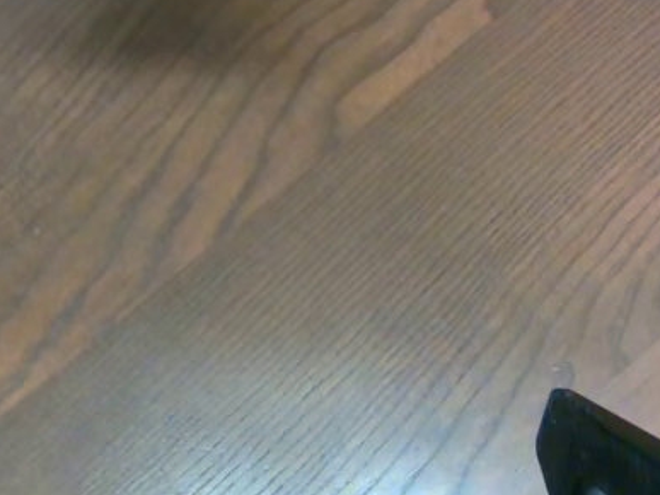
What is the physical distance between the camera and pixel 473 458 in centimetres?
29.1

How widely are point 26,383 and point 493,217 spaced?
0.818 ft

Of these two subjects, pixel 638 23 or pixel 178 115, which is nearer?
pixel 178 115

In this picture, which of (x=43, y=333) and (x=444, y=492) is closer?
(x=43, y=333)

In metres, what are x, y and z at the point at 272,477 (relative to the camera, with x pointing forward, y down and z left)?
(0.277, 0.114, 0.030)

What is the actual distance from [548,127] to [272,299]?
0.167 meters

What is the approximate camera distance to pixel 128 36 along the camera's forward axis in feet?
0.880

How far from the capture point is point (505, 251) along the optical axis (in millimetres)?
294

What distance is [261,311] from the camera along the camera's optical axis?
10.89 inches

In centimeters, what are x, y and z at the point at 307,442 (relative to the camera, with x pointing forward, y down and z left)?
(27.9, 9.7, 1.2)

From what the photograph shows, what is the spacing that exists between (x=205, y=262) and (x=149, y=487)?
0.115 m

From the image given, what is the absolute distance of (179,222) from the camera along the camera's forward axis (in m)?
0.271

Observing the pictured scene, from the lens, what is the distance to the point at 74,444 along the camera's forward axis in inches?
10.38

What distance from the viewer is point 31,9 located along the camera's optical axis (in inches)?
10.29

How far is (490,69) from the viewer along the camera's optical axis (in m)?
0.293

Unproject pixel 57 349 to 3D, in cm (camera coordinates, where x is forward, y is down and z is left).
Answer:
(26.3, 5.1, 13.6)

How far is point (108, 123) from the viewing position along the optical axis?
267 mm

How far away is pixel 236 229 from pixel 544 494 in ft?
0.671

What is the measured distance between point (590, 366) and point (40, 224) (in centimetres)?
28.8

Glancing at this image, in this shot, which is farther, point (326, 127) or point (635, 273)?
point (635, 273)

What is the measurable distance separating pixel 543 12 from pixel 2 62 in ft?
0.919
